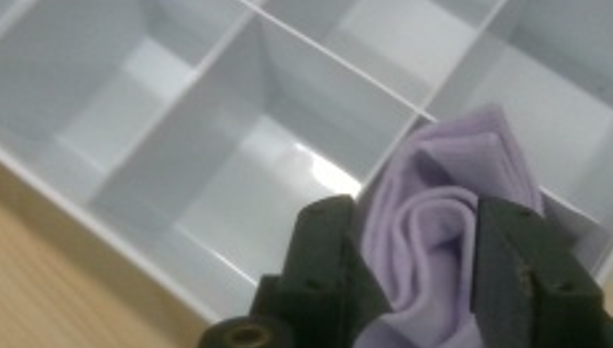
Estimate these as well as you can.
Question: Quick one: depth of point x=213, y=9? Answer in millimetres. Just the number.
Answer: 206

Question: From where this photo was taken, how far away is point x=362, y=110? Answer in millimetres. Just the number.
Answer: 191

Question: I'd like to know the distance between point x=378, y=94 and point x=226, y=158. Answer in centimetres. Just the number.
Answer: 7.6

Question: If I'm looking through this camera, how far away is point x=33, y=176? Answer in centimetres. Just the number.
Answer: 14.8

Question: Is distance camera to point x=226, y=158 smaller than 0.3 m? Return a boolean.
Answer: True

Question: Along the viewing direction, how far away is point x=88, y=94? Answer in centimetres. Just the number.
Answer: 24.0

